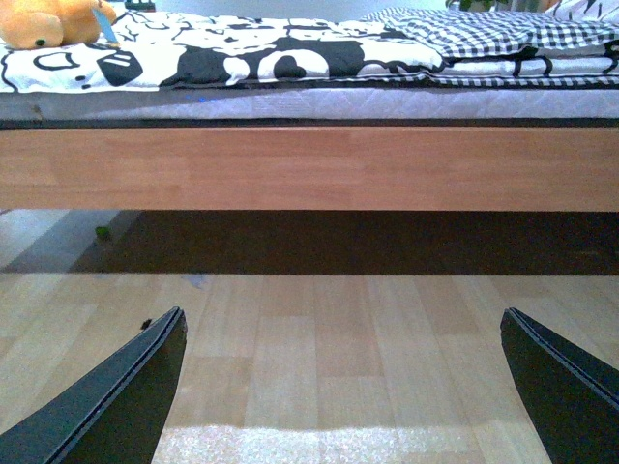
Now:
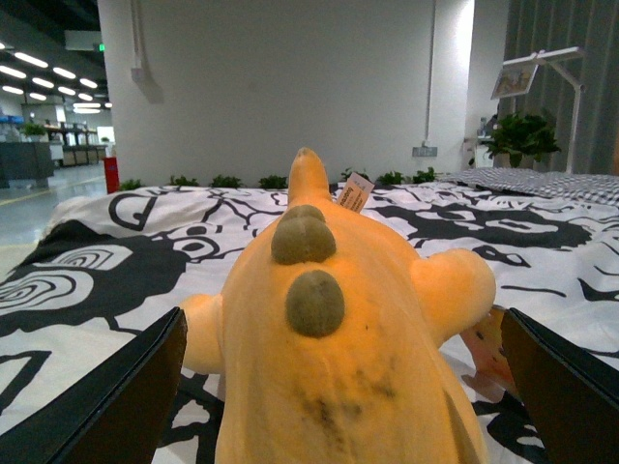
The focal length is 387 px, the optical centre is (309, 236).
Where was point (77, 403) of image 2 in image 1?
on the gripper
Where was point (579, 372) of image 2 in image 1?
on the gripper
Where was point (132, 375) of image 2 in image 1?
on the gripper
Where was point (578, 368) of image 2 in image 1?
on the gripper
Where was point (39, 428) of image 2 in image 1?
on the gripper
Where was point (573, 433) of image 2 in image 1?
on the gripper
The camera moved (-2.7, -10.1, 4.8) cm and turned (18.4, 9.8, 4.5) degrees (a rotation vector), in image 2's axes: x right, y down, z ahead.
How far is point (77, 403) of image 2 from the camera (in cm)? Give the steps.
Same point in image 1: it moves with the camera, so can't triangulate
Depth: about 6.8 cm
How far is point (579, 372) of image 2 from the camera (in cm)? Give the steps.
Same point in image 1: it moves with the camera, so can't triangulate
Depth: about 7.7 cm
